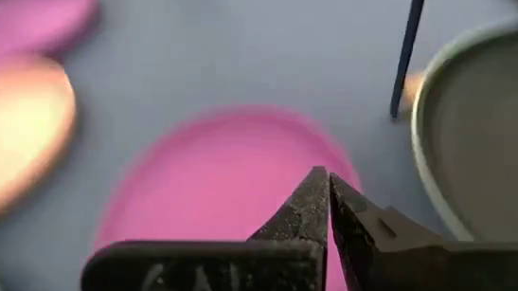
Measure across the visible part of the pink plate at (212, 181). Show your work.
Physical span ≈ 18.5 cm
Opposite edges: (99, 235), (321, 132)
Span in pixels = √((321 − 99)² + (235 − 132)²) = 245 px
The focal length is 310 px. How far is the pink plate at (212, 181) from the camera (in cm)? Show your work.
Distance from the camera = focal length × physical span / span in pixels = 310 × 18.5 / 245 = 23.4 cm
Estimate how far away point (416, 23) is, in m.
0.193
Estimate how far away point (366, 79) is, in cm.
30.6
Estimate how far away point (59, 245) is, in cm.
24.3
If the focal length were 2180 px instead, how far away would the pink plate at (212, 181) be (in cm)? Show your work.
Distance from the camera = focal length × physical span / span in pixels = 2180 × 18.5 / 245 = 164.6 cm
